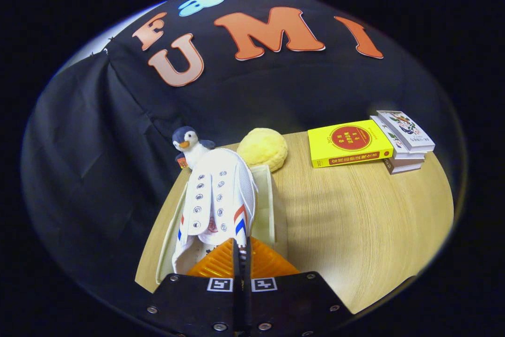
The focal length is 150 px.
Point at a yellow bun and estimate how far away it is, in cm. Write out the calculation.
Location: (263, 148)
Edges: (242, 139), (285, 160)
Apparent span = √((285 − 242)² + (160 − 139)²) = 48 px
True span ≈ 14.2 cm
Depth = focal length × true span / apparent span = 150 × 14.2 / 48 = 44.4 cm
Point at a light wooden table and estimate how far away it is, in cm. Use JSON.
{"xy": [358, 220], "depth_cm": 25.9}
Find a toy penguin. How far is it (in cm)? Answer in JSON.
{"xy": [190, 145], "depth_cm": 50.4}
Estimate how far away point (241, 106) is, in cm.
61.9
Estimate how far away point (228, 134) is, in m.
0.77
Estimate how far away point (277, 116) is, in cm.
61.0
